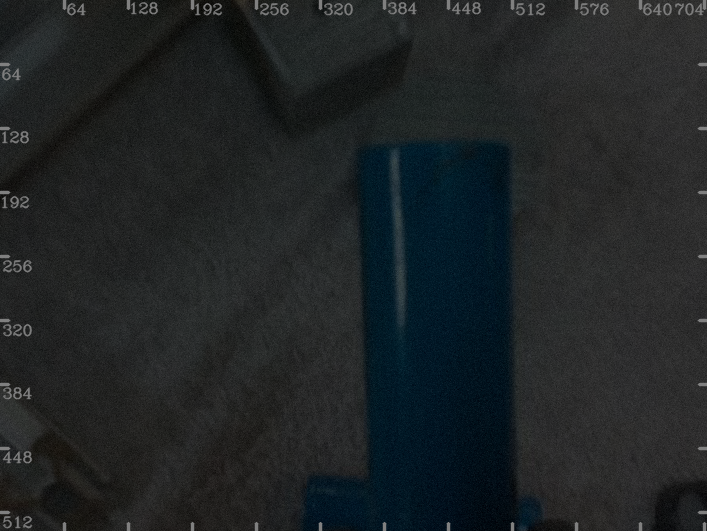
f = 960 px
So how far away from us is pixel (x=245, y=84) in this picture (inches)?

11.9 in or so.

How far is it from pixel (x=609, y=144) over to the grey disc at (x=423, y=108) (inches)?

Roughly 2.7 in in a straight line.

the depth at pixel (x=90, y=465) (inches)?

The depth is 10.5 in.

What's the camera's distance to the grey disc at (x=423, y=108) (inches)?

Close to 10.7 in.

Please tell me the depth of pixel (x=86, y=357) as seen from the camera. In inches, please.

Roughly 11.0 in.

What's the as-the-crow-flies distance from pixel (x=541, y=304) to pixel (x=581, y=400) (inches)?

Approximately 1.2 in.

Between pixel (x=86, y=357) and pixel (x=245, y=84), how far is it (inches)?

Straight line: 3.8 in.

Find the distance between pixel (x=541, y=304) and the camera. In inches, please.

About 11.3 in.

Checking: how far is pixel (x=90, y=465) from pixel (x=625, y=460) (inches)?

Close to 6.0 in.

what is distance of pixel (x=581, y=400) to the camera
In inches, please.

The camera is 11.0 in from pixel (x=581, y=400).

